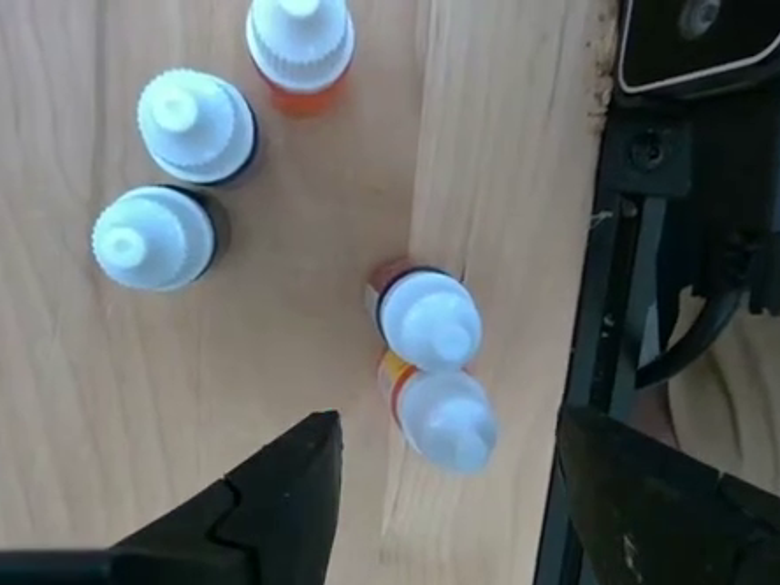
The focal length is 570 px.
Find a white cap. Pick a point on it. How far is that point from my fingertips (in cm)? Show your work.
Where the fingertips would meet: pixel (445, 422), depth ≈ 11.0 cm
White cap: pixel (151, 234), depth ≈ 8.5 cm
Ahead = object depth − fingertip depth = 8.5 − 11.0 = -2.5 cm
Right of the fingertips ≈ -4.6 cm
Down from the fingertips ≈ -3.2 cm
Straight-line distance = √(ahead² + right² + down²) = √((-2.5)² + (-4.6)² + (-3.2)²) = 6.1 cm
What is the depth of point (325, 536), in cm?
9.2
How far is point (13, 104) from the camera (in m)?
0.115
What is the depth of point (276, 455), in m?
0.083
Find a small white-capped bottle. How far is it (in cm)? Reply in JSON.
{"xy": [199, 129], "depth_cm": 8.2}
